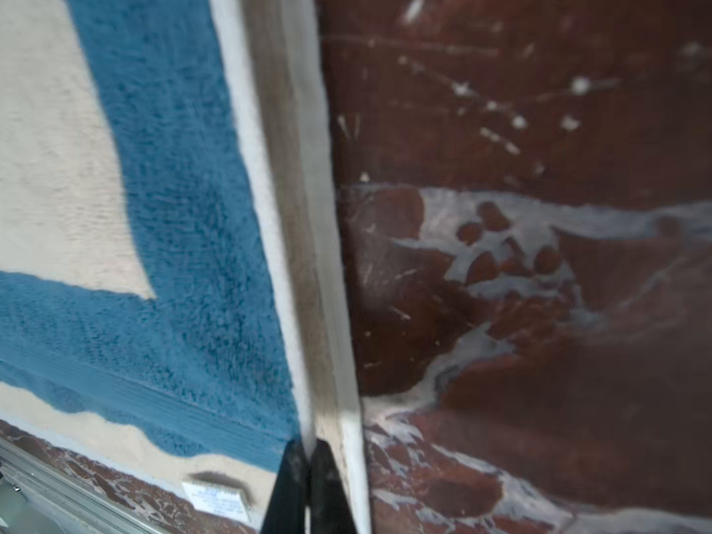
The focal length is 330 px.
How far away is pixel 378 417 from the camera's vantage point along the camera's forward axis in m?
0.109

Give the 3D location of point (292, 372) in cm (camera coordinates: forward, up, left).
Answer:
(9.8, -3.0, 2.0)

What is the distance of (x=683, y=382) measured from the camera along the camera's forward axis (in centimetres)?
8.0

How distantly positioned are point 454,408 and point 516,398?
0.63 inches

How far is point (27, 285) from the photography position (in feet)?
0.379

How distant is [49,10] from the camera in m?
0.063

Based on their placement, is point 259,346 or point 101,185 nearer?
point 101,185

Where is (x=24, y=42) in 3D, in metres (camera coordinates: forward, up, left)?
(0.068, 0.051, 0.080)

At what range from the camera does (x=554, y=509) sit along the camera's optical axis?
10.6 centimetres

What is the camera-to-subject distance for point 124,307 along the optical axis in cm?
10.3

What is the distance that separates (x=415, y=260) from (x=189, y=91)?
0.063 meters

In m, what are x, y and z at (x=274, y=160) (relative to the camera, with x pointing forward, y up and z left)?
(0.074, 0.023, 0.019)

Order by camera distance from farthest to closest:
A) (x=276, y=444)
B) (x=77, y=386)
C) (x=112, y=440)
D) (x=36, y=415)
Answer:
(x=36, y=415)
(x=112, y=440)
(x=77, y=386)
(x=276, y=444)

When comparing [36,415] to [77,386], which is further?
[36,415]

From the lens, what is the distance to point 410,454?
112 millimetres

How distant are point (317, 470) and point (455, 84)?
0.274ft

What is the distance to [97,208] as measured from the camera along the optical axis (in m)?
0.085

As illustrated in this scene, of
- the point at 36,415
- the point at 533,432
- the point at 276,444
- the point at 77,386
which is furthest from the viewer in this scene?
the point at 36,415

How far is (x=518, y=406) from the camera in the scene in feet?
0.305

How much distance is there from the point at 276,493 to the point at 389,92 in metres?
0.083

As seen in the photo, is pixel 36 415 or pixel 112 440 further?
pixel 36 415

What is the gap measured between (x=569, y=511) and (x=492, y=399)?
0.042 metres
